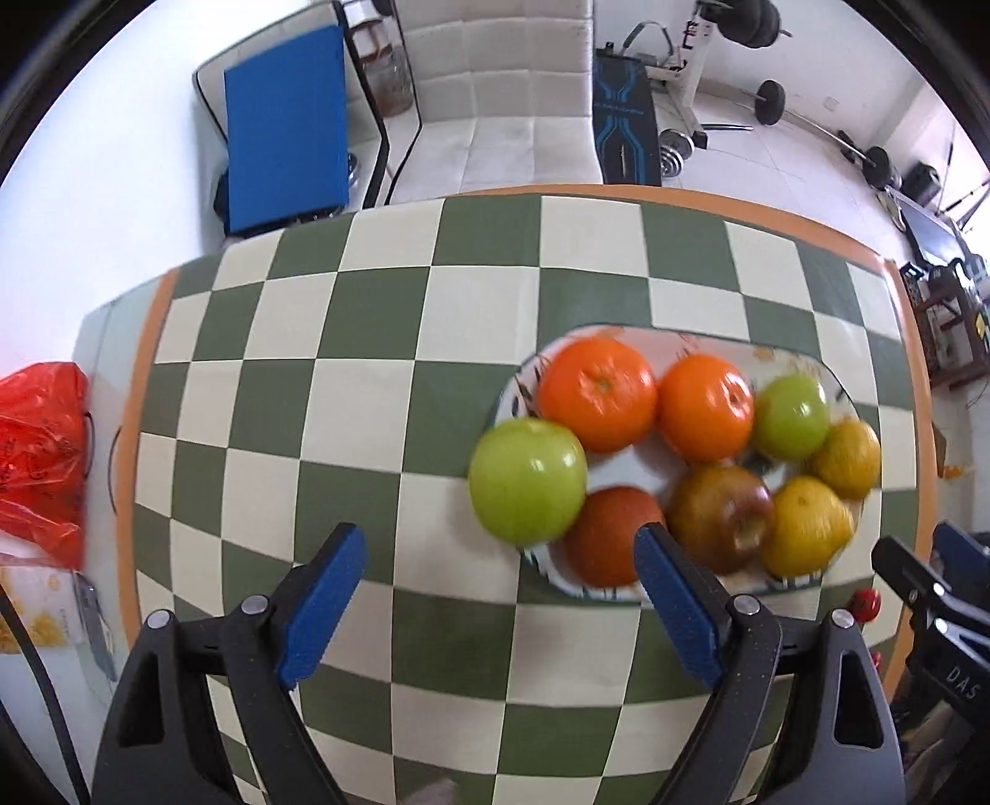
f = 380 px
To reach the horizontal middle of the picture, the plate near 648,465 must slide left.
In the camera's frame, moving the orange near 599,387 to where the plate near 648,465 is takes 0.043 m to the right, 0.043 m down and 0.040 m forward.
